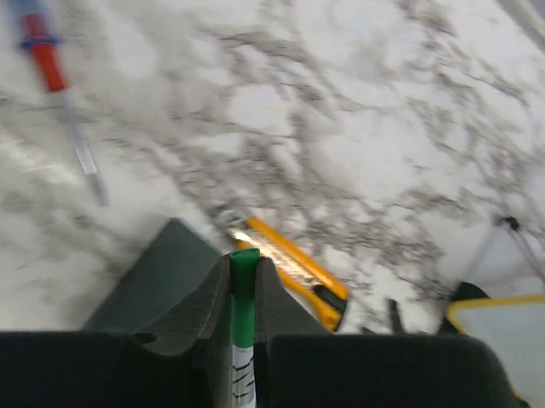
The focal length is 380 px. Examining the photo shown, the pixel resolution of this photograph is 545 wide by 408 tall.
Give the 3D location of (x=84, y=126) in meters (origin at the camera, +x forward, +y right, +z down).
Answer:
(0.242, -0.120, -0.050)

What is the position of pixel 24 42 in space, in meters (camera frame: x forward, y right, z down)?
(0.216, -0.141, -0.092)

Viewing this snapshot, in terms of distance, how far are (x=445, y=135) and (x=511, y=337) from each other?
0.682ft

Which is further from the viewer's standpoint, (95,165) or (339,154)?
(339,154)

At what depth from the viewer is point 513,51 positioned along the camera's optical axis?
17.89 inches

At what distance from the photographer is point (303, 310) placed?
9.2cm

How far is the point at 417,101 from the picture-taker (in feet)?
1.251

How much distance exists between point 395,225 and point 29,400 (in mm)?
366

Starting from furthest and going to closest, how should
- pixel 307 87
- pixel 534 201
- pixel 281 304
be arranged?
pixel 534 201, pixel 307 87, pixel 281 304

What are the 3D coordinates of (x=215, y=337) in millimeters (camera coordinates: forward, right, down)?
(76, -12, 27)

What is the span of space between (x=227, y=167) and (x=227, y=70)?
0.072 m

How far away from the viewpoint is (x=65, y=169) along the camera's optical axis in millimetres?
237

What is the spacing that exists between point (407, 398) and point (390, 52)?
0.381 meters

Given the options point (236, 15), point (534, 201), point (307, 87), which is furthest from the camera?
point (534, 201)

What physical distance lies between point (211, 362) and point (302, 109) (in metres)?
0.278

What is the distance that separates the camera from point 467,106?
417mm

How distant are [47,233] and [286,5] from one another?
246 millimetres

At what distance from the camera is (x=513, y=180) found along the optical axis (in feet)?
1.501

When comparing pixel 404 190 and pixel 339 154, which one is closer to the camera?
pixel 339 154

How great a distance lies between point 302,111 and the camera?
319 mm

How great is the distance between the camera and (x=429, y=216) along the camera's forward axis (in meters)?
0.391

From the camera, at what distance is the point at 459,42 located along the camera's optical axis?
410 millimetres

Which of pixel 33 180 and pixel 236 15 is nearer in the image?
pixel 33 180
